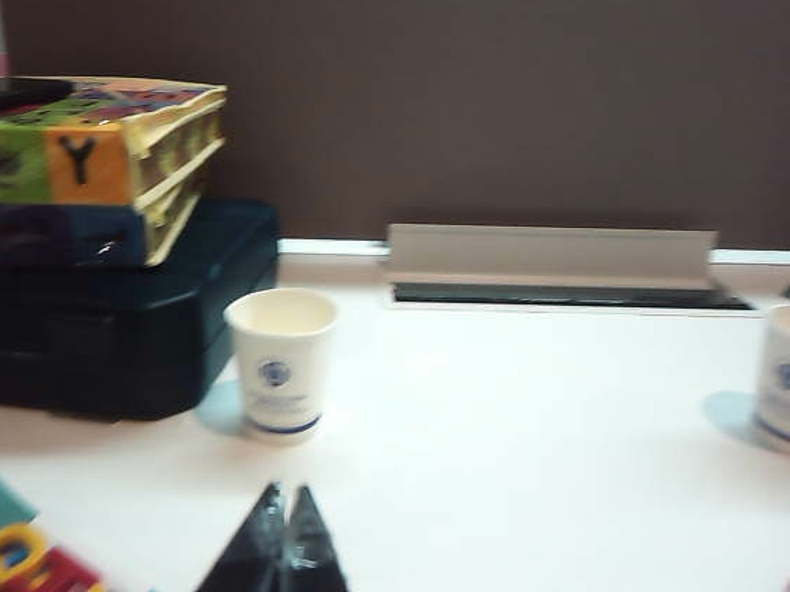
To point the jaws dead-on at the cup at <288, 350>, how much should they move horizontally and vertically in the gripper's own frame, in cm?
3.0 centimetres left and 16.2 centimetres down
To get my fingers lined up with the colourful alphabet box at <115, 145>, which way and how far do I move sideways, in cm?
14.5 centimetres left
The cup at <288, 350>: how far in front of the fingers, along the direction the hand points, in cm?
24.9 centimetres
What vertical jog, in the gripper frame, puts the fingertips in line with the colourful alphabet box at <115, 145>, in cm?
6.1 centimetres down
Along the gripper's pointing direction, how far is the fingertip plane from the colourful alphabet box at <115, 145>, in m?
0.332 metres
